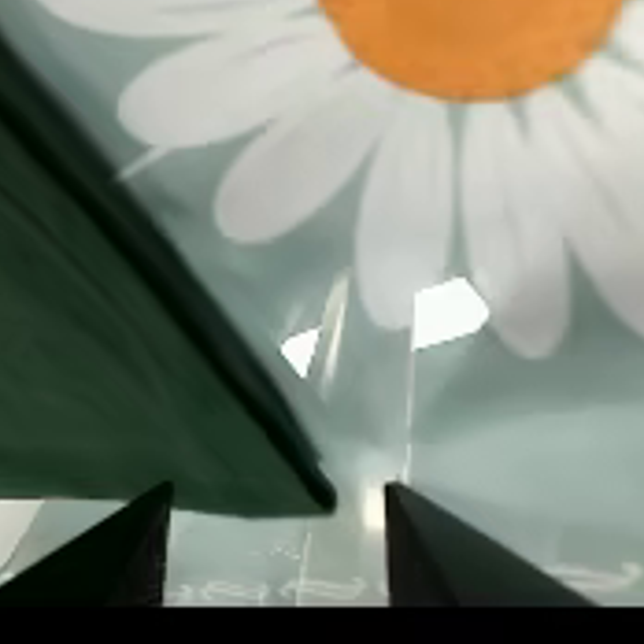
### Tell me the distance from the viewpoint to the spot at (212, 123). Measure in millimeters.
Roughly 149mm from the viewpoint.

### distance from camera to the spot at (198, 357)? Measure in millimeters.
200mm or so.

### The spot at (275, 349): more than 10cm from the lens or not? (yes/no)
Yes.

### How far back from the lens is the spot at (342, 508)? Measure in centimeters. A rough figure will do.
Maybe 23cm.

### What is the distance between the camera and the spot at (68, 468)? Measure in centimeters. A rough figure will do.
It's roughly 27cm from the lens.

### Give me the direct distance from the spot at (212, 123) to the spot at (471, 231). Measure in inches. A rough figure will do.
Straight line: 2in.

